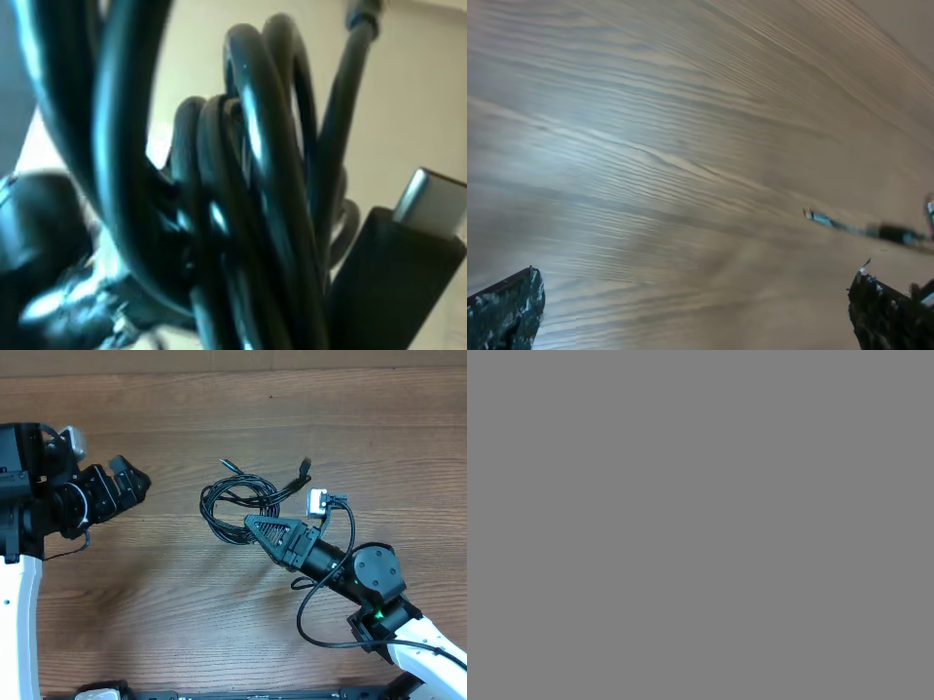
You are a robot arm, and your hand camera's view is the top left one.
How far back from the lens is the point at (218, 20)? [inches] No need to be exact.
39 inches.
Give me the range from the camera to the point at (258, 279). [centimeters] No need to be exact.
7 centimeters.
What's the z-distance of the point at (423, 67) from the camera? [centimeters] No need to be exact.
91 centimeters.
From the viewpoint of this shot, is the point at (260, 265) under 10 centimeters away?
Yes.
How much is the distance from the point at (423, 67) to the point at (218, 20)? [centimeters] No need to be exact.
40 centimeters.
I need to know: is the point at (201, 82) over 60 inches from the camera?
No.
